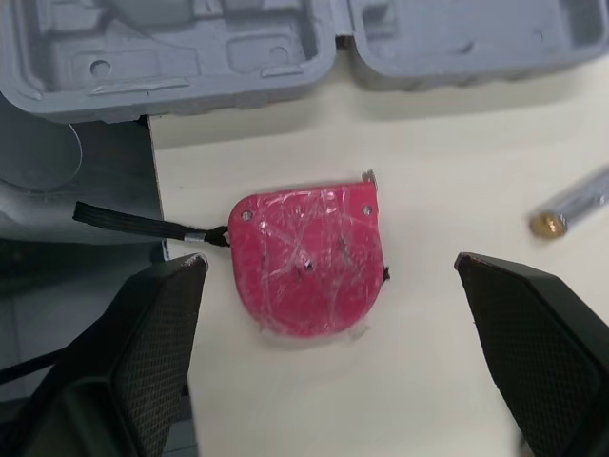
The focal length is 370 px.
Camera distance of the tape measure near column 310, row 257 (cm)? 13.7 centimetres
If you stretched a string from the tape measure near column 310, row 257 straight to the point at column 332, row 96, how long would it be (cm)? 7.2 centimetres
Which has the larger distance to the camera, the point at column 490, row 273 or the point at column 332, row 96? the point at column 332, row 96
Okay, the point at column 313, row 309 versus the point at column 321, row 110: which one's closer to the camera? the point at column 313, row 309
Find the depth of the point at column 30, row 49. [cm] 13.0 centimetres
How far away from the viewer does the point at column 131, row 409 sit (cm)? 6.0 centimetres
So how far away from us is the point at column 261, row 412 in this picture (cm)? 14.7 centimetres
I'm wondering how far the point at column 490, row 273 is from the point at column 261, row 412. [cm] 10.5 centimetres
